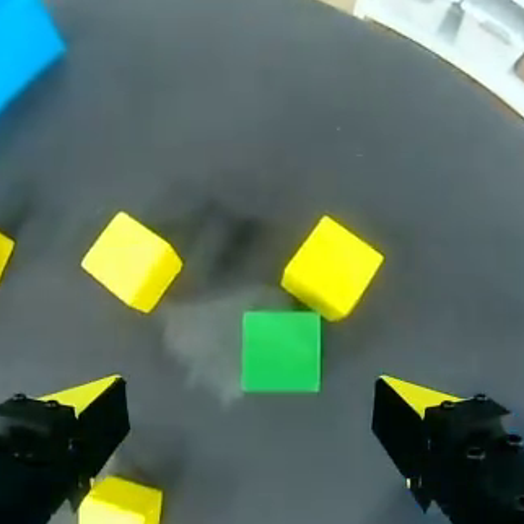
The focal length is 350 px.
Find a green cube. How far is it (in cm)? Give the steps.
Location: (279, 339)
Edge pixels: (280, 313), (280, 391)
Span in the image = 391 − 313 = 78 px
Physical span ≈ 2.9 cm
Distance from the camera = focal length × physical span ÷ span in the image = 350 × 2.9 ÷ 78 = 13.0 cm
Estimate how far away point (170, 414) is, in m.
0.14
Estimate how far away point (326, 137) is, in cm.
17.9
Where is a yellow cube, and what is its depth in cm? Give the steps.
Location: (334, 266)
Edge pixels: (299, 248), (362, 292)
Span in the image = √((362 − 299)² + (292 − 248)²) = 77 px
Physical span ≈ 3.0 cm
Distance from the camera = focal length × physical span ÷ span in the image = 350 × 3.0 ÷ 77 = 13.6 cm
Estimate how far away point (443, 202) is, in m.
0.17
